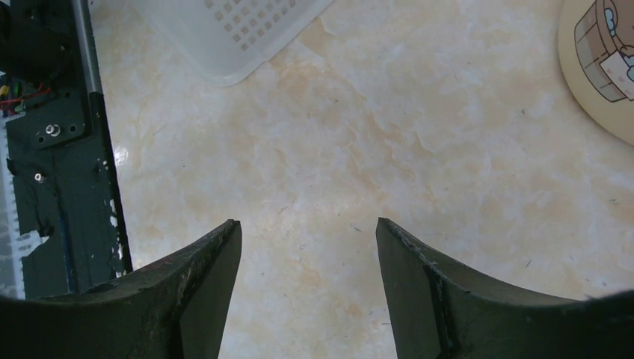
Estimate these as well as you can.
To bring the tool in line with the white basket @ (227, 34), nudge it left.
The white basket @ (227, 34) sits 33.4 cm from the camera.
